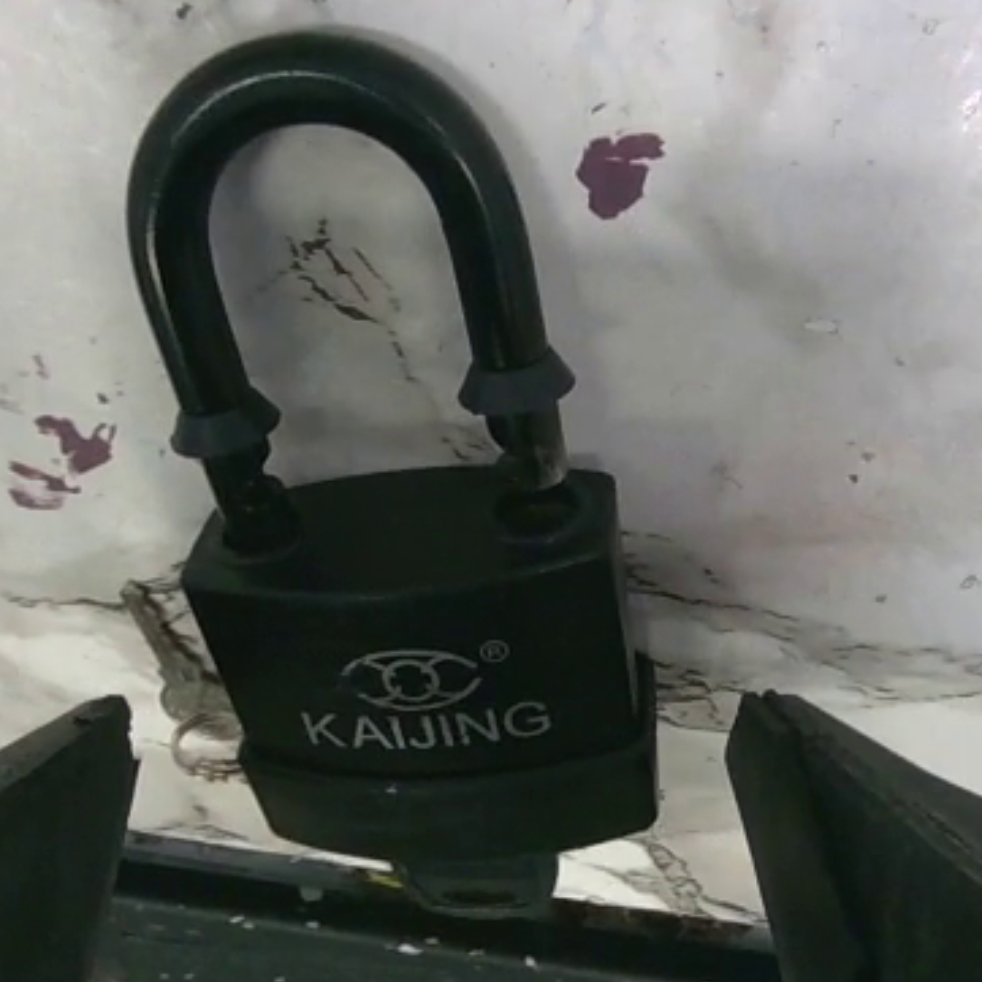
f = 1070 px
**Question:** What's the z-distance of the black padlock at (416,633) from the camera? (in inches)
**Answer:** 4.9 in

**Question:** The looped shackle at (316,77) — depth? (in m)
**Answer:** 0.099 m

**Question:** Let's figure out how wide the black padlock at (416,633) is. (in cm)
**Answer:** 4.2 cm

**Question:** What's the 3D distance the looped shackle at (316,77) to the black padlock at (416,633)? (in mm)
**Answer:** 60 mm

